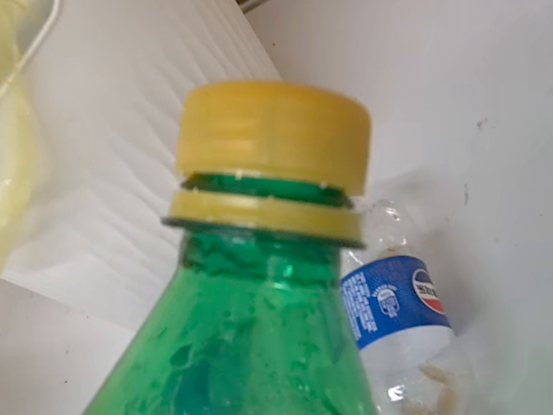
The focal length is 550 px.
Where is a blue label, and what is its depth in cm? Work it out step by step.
Position in the image: (392, 300)
Edges: (378, 260), (401, 329)
Size in pixels = sqrt((401 - 378)^2 + (329 - 260)^2) = 73 px
True size: about 3.6 cm
Distance from the camera = focal length * true size / size in pixels = 550 * 3.6 / 73 = 27.1 cm
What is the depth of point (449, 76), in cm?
38.6
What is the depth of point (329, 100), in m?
0.092
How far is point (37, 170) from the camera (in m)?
0.253
